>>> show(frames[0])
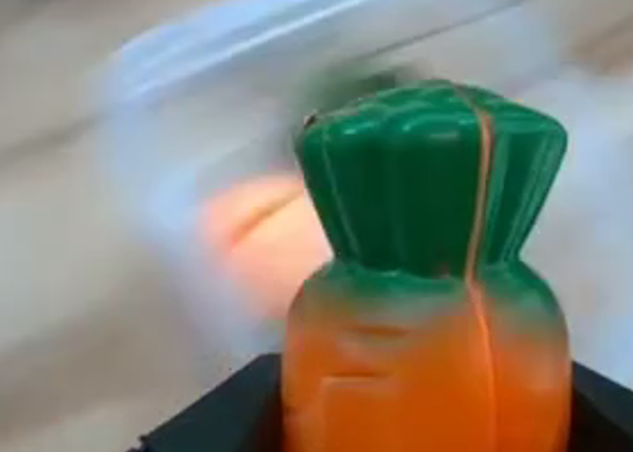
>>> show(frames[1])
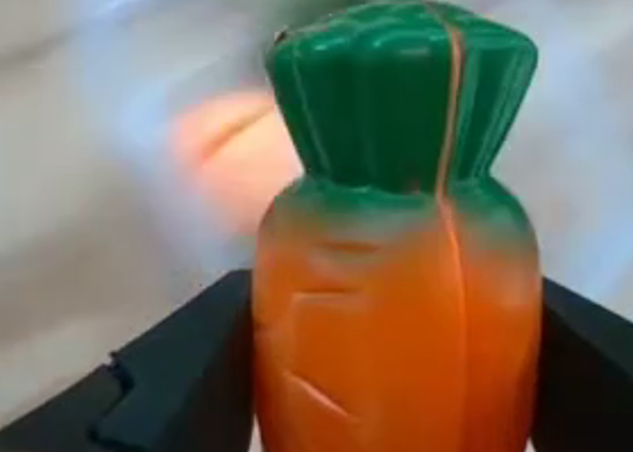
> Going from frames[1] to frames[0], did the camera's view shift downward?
no
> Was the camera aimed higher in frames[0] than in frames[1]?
yes
